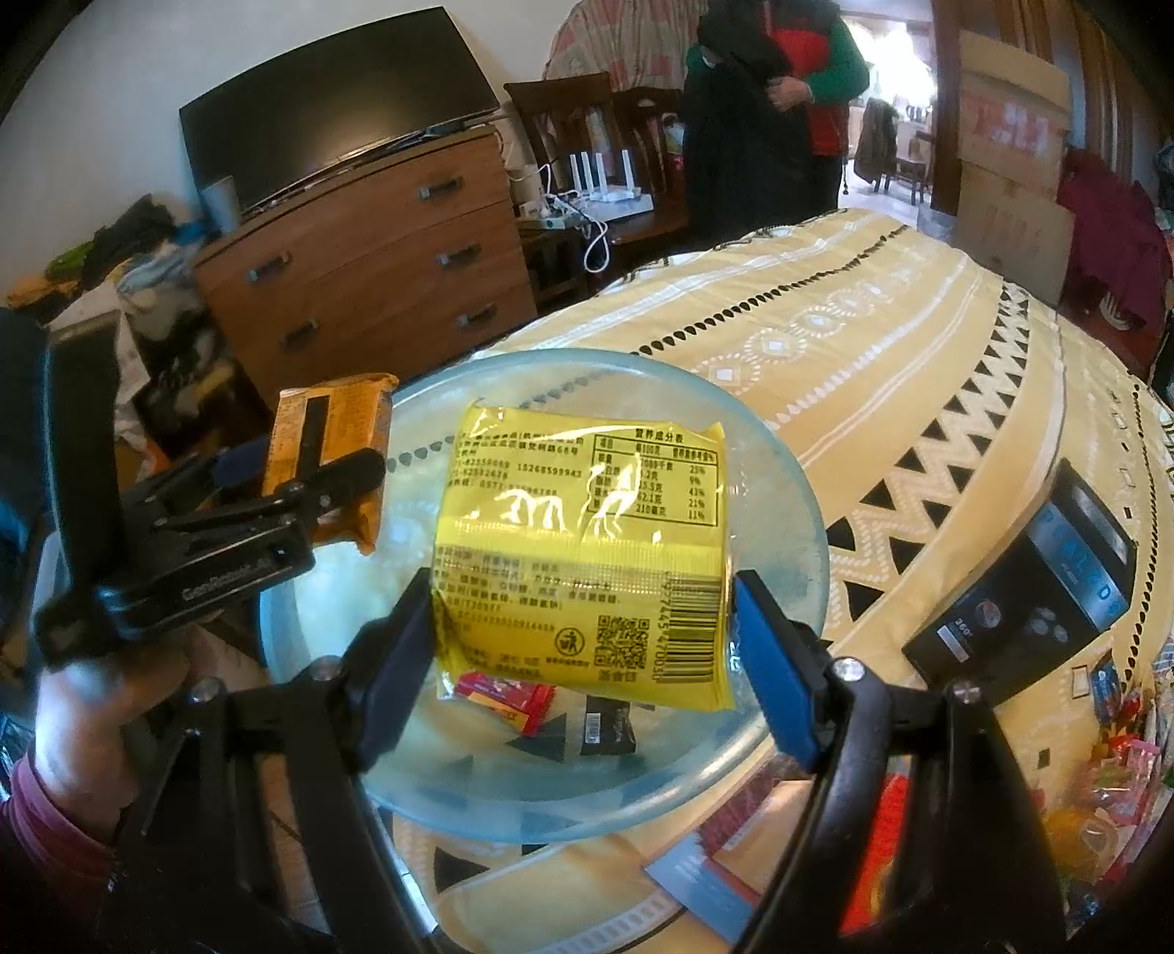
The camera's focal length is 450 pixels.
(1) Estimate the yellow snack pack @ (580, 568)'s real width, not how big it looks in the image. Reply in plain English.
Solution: I'd say 7.3 cm.
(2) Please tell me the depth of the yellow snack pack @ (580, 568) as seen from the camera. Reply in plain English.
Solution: 10.4 cm, roughly.
